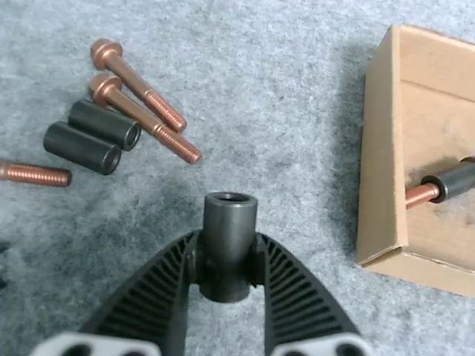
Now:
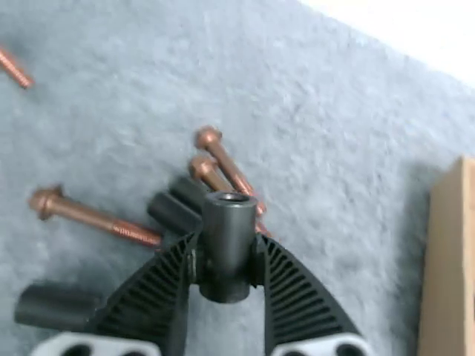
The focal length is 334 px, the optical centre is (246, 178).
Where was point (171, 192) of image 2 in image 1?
[69, 122]
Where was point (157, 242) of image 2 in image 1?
[63, 179]
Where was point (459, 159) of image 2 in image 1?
[389, 28]
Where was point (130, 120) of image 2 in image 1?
[8, 50]
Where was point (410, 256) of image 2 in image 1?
[346, 144]
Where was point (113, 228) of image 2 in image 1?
[7, 173]
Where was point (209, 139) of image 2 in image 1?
[108, 55]
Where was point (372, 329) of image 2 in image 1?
[310, 221]
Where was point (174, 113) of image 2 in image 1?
[62, 32]
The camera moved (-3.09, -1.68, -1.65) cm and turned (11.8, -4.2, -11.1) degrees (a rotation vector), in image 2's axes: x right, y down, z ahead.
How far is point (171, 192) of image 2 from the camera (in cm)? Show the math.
Same point in image 1: (69, 122)
Lens distortion: small
Corrected for the turn = (69, 122) rotated by (-11.8, 4.2, 11.1) degrees = (109, 163)
Shift in x = 109 - 171 = -62 px
Pixels from centre = 109 - 246 = -137 px
Depth = (focal length * move right - pixels from centre * move ahead) / shift = (334 * (-3.09) - (-137) * (-1.65)) / (-62) = (-1032.06 - 226.05) / (-62) = -1258.11 / (-62) = 20.3 cm
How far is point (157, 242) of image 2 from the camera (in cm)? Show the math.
Same point in image 1: (63, 179)
Lens distortion: small
Corrected for the turn = (63, 179) rotated by (-11.8, 4.2, 11.1) degrees = (88, 215)
Shift in x = 88 - 157 = -69 px
Pixels from centre = 88 - 246 = -158 px
Depth = (focal length * move right - pixels from centre * move ahead) / shift = (334 * (-3.09) - (-158) * (-1.65)) / (-69) = (-1032.06 - 260.7) / (-69) = -1292.76 / (-69) = 18.7 cm
